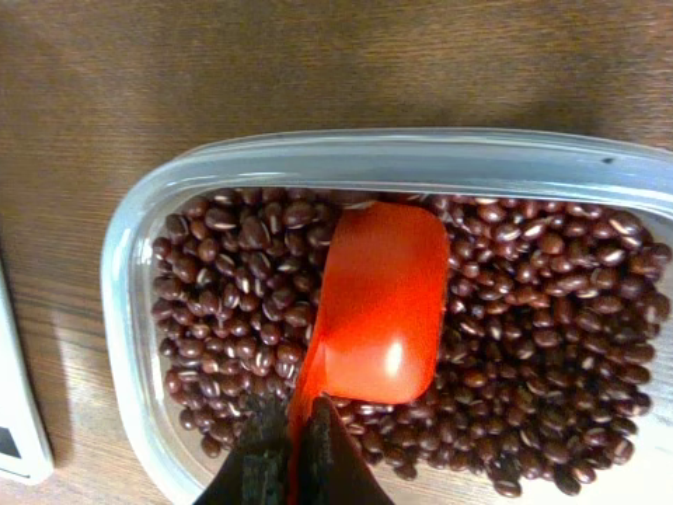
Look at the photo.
Measured point to point, the surface at (163,345) and the surface at (261,232) are 4.8 cm apart.
The surface at (261,232) appears at a camera distance of 12.8 cm.
In camera coordinates, the surface at (163,345) has a depth of 13.7 cm.
Between the surface at (494,466) and the surface at (230,333), the distance is 9.2 cm.
Comparing how far the surface at (181,122) and the surface at (494,466) are from the camera, the farther is the surface at (181,122).
Judging by eye, the surface at (547,397) is 14.0 cm from the camera.
The surface at (230,333) sits 13.6 cm from the camera.
From the surface at (93,147) to the surface at (547,397) it is 20.8 cm.
